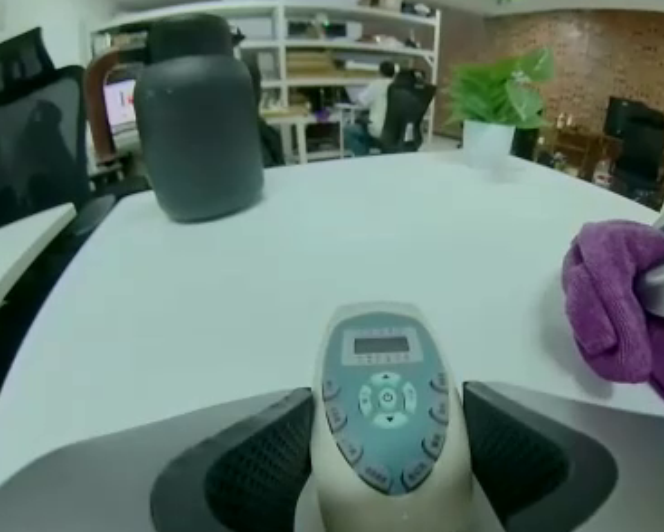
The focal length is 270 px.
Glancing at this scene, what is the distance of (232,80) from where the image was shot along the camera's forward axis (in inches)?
9.86

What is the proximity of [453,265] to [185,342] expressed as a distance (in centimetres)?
19.7

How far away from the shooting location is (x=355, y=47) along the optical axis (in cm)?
256.7

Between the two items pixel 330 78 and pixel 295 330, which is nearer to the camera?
pixel 295 330

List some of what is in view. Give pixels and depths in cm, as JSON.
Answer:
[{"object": "remote control", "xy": [384, 415], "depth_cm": 9.5}]

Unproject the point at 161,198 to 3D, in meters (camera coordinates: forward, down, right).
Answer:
(0.295, -0.074, -0.196)

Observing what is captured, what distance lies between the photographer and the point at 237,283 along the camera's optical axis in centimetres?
20.7

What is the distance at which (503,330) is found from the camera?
0.14 meters

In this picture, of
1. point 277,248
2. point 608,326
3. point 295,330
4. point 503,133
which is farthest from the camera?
point 503,133

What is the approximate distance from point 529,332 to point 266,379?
0.15 meters

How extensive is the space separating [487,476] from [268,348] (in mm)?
123

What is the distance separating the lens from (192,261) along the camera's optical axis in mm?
238

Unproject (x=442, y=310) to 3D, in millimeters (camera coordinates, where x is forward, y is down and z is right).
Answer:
(165, 29, 70)

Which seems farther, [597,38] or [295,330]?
[597,38]

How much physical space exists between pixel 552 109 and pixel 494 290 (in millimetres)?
4661

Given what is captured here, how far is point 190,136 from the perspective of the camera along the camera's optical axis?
0.821 feet

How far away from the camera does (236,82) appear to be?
255 mm

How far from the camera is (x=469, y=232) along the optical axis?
0.25 meters
